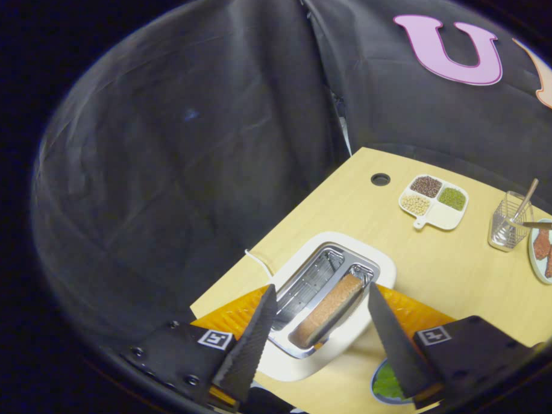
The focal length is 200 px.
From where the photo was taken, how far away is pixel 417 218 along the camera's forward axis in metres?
0.335

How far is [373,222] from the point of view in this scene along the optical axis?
0.393 meters

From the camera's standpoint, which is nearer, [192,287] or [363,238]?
[363,238]

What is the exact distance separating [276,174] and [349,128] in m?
0.349

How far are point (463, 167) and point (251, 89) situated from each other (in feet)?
2.281

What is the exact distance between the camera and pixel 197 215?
52.2 cm

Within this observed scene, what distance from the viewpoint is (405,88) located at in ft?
1.258

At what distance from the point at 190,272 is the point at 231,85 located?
62.2 centimetres

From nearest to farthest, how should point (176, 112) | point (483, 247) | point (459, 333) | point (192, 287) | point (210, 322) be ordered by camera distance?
1. point (459, 333)
2. point (210, 322)
3. point (483, 247)
4. point (176, 112)
5. point (192, 287)

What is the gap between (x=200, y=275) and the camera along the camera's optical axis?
587 millimetres

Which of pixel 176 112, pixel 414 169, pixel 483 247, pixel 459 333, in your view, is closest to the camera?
pixel 459 333

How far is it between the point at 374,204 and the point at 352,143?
38.8 cm

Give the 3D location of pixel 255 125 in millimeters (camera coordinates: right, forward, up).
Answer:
(-68, 500, 252)

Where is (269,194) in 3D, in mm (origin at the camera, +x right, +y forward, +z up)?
(-22, 610, 42)

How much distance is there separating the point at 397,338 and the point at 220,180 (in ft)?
1.727

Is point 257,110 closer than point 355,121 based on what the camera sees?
Yes

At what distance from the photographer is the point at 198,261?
0.570 m

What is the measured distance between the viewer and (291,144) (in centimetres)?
58.4

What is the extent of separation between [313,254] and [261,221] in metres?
0.431

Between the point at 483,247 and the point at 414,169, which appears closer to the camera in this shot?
the point at 483,247

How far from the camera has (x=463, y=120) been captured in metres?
0.306

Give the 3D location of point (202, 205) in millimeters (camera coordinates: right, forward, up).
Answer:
(-204, 521, 5)

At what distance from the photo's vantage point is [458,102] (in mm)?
280
